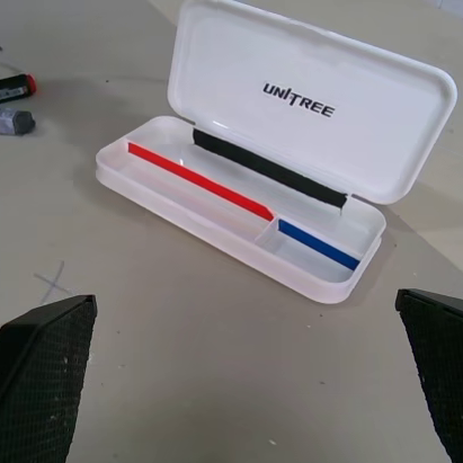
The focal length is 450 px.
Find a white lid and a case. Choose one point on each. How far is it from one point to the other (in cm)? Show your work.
White lid: at (361, 134), depth ≈ 27.7 cm
Case: at (341, 112), depth ≈ 27.8 cm
Difference in the image plane ≈ 1.9 cm
Depth difference = 27.8 - 27.7 = 0.1 cm
Total distance = sqrt(difference in the image plane^2 + depth difference^2) = sqrt(1.9^2 + 0.1^2) = 1.9 cm
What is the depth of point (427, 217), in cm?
31.2
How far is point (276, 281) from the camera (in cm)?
26.6
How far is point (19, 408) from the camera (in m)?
0.064
